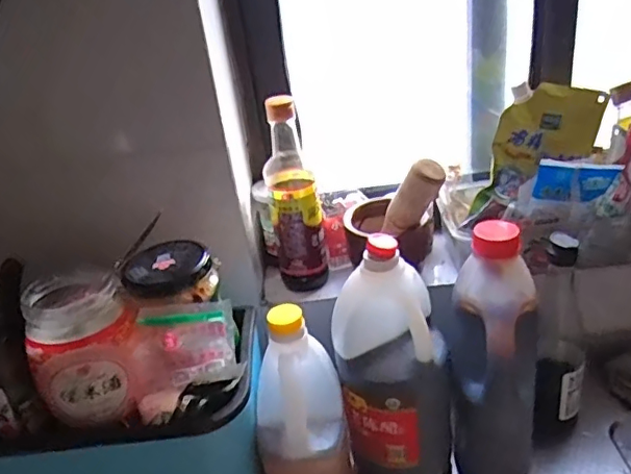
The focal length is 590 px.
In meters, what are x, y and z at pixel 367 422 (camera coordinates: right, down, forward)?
(0.054, 0.195, 0.612)

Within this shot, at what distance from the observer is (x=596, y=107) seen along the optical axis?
74.0cm

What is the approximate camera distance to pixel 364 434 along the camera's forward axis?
24.40 inches

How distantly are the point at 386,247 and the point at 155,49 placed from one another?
0.315m

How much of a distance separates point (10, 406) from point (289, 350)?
0.854 ft

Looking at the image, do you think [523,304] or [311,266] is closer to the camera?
[523,304]

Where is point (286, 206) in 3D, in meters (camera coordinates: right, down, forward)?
(-0.034, -0.036, 0.710)

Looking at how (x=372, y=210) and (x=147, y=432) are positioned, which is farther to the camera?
(x=372, y=210)

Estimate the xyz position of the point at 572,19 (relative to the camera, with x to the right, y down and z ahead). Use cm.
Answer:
(32.6, -27.6, 74.8)

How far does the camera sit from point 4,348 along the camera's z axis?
53.6cm

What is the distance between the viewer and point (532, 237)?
69.4 cm

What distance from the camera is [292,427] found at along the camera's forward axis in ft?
1.799

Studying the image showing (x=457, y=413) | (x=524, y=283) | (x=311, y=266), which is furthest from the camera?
(x=311, y=266)

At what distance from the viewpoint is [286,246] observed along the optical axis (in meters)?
0.742

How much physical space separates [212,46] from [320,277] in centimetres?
31.9

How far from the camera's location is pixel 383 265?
565 mm

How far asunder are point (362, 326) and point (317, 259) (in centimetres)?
19.3

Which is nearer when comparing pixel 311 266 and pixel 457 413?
pixel 457 413

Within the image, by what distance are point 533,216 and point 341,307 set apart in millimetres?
265

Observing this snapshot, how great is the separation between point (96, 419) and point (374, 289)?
0.282 metres

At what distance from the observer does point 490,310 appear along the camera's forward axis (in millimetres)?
572

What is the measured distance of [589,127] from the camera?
76.5cm

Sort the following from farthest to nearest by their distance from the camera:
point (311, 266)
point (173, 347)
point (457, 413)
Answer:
point (311, 266) → point (457, 413) → point (173, 347)
